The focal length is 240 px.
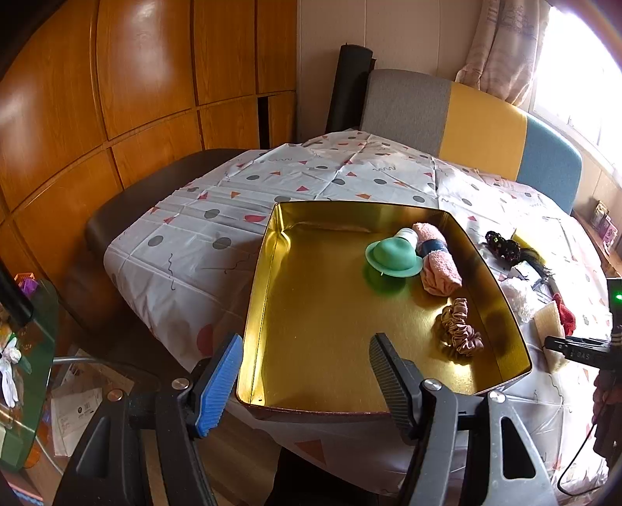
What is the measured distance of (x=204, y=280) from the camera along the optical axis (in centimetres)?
29.1

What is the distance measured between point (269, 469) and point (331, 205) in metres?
0.69

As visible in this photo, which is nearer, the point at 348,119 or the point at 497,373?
the point at 497,373

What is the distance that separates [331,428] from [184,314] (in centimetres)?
20.7

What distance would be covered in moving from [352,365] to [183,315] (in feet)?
0.66

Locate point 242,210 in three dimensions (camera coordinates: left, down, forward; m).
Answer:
(0.124, -0.079, 0.424)

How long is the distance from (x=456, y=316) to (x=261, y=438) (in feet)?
2.05

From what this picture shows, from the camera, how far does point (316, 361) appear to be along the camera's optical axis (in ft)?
0.70

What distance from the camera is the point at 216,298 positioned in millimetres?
269

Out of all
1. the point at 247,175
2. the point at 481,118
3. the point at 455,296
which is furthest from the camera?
the point at 481,118

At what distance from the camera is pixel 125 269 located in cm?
31.1

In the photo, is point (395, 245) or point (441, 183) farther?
point (441, 183)

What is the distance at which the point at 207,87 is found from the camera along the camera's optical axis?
0.73 metres

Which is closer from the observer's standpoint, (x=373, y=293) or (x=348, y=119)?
(x=373, y=293)

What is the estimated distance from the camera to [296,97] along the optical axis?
1.29 m

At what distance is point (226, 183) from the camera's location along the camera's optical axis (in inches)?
20.25

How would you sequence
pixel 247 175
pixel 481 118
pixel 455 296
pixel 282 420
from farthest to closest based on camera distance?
pixel 481 118
pixel 247 175
pixel 455 296
pixel 282 420

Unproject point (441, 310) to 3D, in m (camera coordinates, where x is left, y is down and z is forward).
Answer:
(-0.160, 0.067, 0.255)

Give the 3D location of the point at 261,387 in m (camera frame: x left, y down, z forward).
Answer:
(0.045, 0.122, 0.190)

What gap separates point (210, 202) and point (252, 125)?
32.67 inches

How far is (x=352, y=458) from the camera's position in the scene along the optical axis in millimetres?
149

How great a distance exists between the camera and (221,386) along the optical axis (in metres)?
0.08

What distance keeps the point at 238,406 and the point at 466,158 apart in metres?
1.12
